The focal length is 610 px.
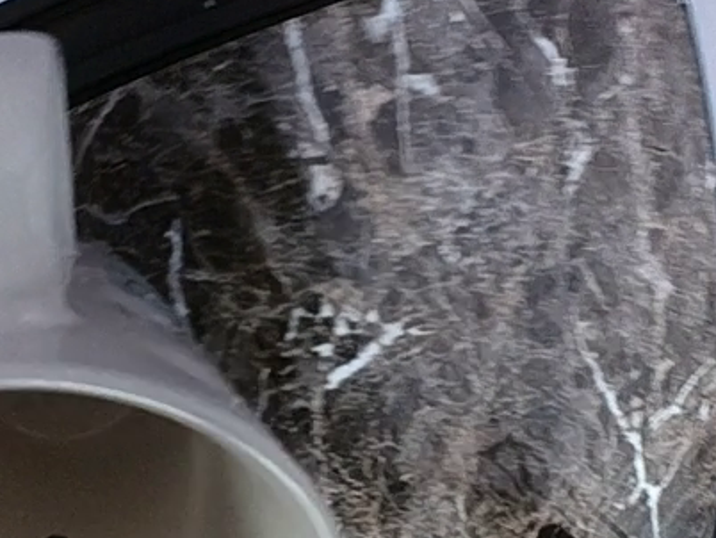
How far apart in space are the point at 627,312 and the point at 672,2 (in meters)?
0.171

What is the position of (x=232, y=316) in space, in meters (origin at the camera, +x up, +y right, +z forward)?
(-0.017, -0.045, 0.217)

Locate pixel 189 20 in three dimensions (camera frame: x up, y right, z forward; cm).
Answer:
(8.4, -5.6, 18.9)

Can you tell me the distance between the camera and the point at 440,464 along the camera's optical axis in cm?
27.7

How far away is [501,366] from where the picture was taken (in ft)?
0.915

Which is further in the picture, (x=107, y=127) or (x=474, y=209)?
(x=474, y=209)

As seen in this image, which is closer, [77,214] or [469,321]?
[77,214]

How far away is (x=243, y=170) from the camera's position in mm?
207

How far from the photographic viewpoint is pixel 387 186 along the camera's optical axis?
233mm

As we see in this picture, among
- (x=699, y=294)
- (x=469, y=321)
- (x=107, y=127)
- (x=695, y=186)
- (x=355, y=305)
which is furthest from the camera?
(x=699, y=294)

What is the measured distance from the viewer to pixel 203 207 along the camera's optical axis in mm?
204

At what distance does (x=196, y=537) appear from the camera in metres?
0.138

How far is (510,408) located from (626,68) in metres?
0.178

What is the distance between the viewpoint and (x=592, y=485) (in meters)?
0.337

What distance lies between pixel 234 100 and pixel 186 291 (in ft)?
0.224

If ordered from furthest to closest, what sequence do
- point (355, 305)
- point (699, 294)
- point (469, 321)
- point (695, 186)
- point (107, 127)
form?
point (699, 294) > point (695, 186) > point (469, 321) > point (355, 305) > point (107, 127)

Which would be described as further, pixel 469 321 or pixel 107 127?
pixel 469 321

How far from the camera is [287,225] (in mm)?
219

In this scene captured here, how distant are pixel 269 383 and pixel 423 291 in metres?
0.072

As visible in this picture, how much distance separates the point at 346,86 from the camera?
8.54 inches

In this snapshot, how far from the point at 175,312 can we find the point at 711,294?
1.068 ft

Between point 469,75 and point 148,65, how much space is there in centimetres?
12.7

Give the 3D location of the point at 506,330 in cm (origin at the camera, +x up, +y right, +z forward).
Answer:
(-2.8, 6.8, 27.5)
